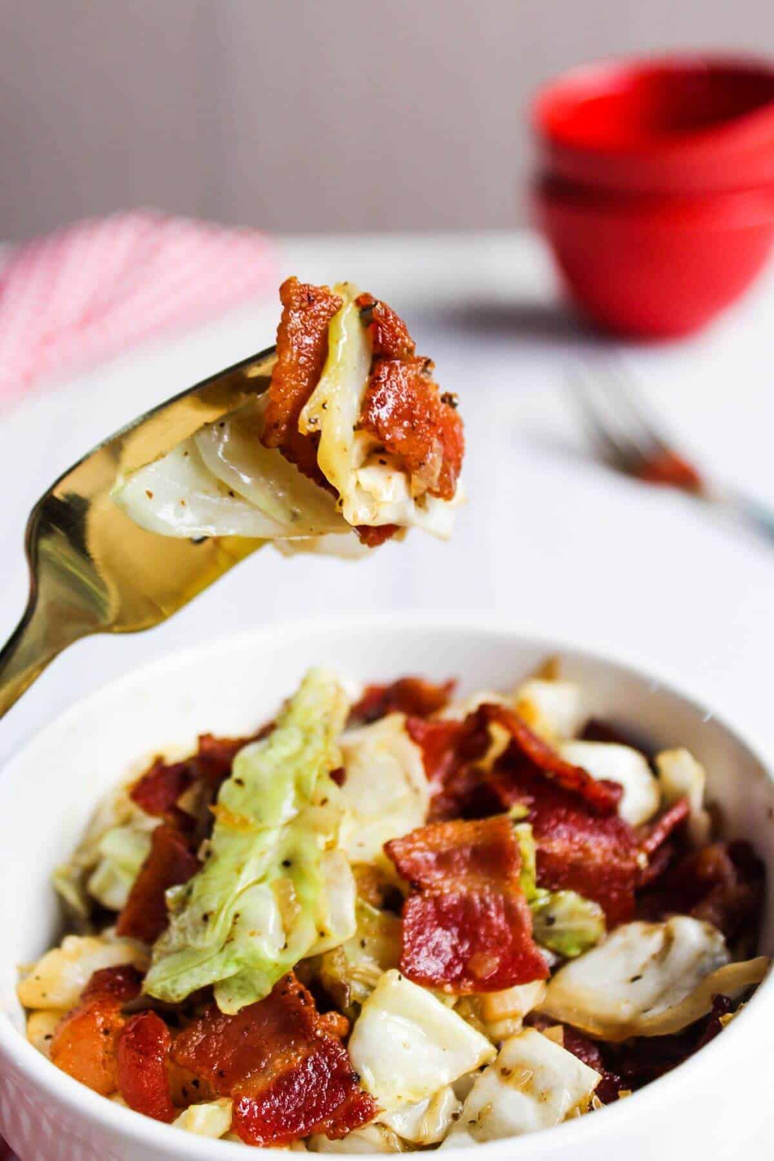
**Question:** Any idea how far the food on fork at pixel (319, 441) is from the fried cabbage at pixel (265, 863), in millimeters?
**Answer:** 70 mm

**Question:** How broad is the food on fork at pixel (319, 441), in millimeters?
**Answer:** 42 mm

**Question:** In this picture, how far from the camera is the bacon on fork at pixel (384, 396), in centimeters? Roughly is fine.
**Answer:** 31 cm

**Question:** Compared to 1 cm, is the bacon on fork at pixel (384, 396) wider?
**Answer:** Yes

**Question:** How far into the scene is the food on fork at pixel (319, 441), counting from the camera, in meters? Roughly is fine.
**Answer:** 0.31 m

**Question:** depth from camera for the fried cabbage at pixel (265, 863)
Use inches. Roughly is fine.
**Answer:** 13 in

